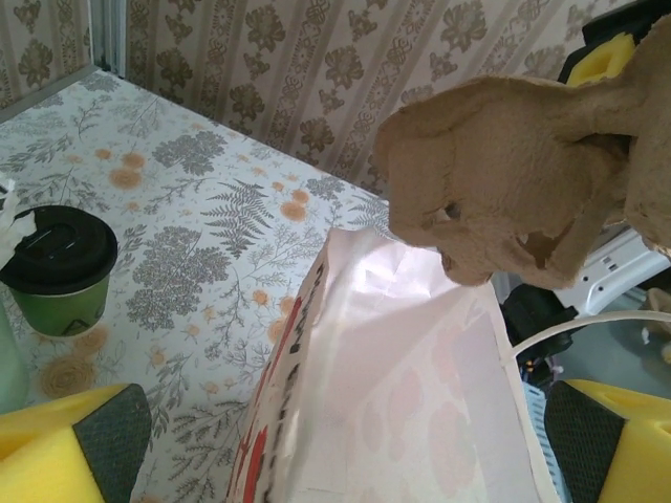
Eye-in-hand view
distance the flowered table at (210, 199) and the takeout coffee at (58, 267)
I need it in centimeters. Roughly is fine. 29
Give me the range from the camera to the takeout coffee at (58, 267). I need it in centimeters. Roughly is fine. 31
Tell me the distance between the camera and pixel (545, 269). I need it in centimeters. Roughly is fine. 14
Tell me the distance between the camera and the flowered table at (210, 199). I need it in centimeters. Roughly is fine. 59
